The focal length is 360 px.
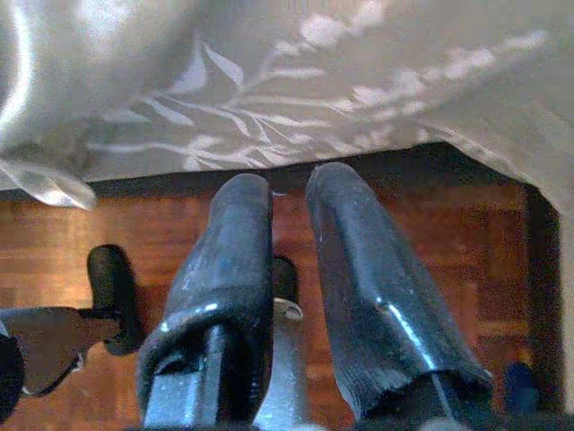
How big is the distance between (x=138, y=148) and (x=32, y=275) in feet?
2.020

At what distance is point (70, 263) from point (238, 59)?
662mm

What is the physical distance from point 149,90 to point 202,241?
0.174m

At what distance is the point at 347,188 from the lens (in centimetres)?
7.8

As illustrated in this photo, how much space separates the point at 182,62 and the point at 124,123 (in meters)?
0.065

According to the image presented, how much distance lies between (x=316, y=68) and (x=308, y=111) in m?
0.044

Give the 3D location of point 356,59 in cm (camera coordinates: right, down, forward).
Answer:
(4.2, -9.1, 21.4)

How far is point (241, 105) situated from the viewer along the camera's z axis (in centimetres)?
24.9

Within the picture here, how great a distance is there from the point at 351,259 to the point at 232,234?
0.021 meters

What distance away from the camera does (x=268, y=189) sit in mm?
94

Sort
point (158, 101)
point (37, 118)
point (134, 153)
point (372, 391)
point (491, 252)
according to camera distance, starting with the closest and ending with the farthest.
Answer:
point (372, 391) → point (37, 118) → point (158, 101) → point (134, 153) → point (491, 252)

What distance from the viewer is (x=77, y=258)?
0.705 meters

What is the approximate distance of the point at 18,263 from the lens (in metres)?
0.718

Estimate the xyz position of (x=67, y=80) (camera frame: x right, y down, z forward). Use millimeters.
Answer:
(-103, -63, 171)

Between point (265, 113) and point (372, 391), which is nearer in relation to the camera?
point (372, 391)

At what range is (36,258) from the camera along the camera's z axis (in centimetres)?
71.3

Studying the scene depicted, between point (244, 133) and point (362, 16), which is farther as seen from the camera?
point (244, 133)

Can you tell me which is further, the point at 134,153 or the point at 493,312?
the point at 493,312

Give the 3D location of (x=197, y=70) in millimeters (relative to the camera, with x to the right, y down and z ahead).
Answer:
(-51, -83, 211)

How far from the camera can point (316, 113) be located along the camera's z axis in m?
0.264

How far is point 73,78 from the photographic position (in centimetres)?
17.1

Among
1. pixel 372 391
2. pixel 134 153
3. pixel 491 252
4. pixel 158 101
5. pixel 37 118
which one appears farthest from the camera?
pixel 491 252

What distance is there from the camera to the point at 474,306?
690 mm
